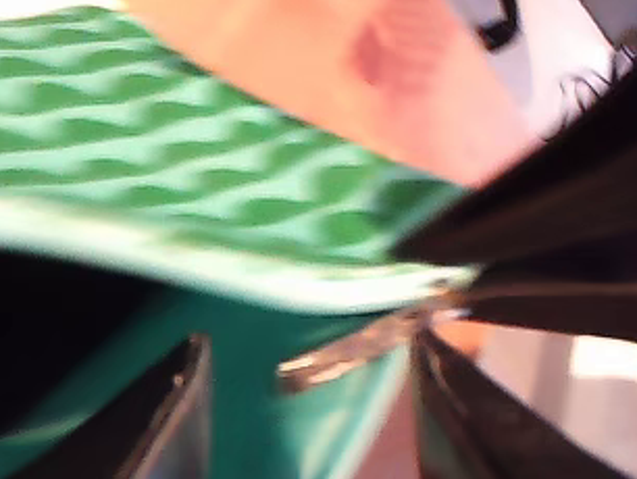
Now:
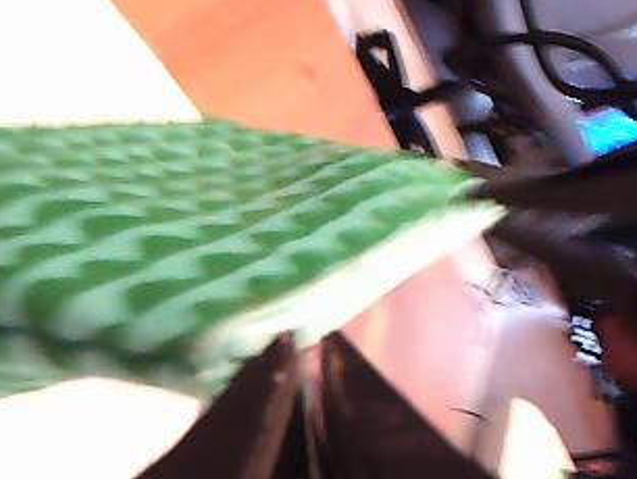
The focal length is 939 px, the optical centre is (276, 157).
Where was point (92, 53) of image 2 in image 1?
out of view
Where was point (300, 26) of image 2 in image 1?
out of view
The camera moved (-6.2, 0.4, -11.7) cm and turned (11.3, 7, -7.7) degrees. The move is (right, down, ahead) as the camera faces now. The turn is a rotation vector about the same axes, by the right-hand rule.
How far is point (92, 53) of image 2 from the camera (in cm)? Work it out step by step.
Same point in image 1: out of view, so can't triangulate
Depth ≈ 36.5 cm
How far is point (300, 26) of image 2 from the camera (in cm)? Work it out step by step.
Same point in image 1: out of view, so can't triangulate
Depth ≈ 53.9 cm
